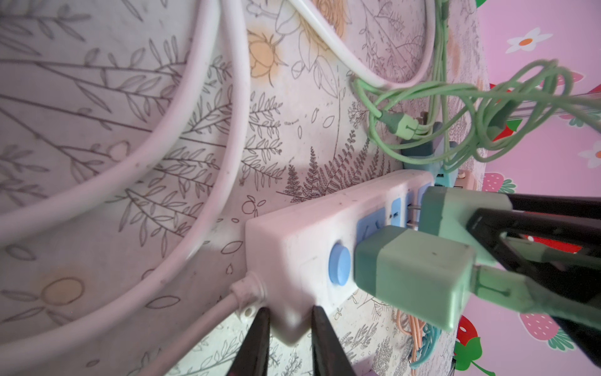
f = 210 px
Q: camera to the point at (447, 228) distance pls
I need it in inches. Answer in JSON.
A: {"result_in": 5.9}
Q: camera to the point at (429, 262) distance pls
I need it in inches. Answer in JSON.
A: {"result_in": 3.7}
Q: camera to the point at (485, 198) distance pls
I need it in inches. Answer in JSON.
A: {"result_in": 5.7}
Q: camera to the point at (182, 320) distance pls
I need it in inches. Answer in JSON.
A: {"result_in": 3.3}
